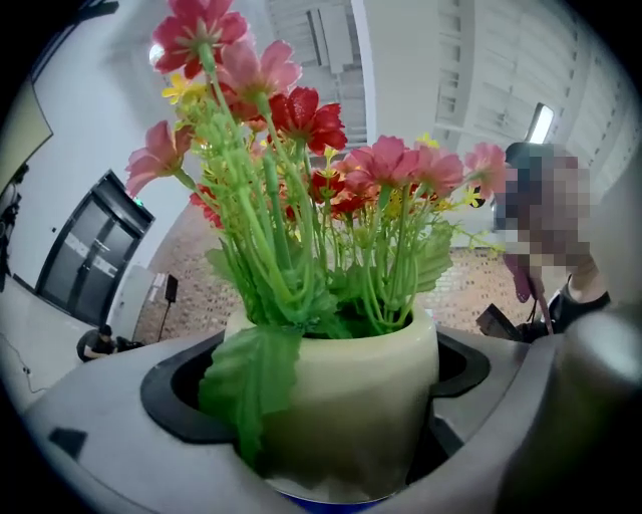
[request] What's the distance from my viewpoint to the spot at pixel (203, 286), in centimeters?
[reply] Estimated at 194.7 cm.
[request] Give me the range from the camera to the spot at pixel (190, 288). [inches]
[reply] Estimated at 77.4 in.
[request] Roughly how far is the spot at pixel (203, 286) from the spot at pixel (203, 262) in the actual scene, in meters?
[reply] Roughly 0.511 m in a straight line.
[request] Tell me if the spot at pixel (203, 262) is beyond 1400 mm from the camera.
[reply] yep
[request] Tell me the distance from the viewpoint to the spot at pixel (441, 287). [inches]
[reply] Looks like 54.8 in.
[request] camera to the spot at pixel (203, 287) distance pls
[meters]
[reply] Close to 1.936 m.
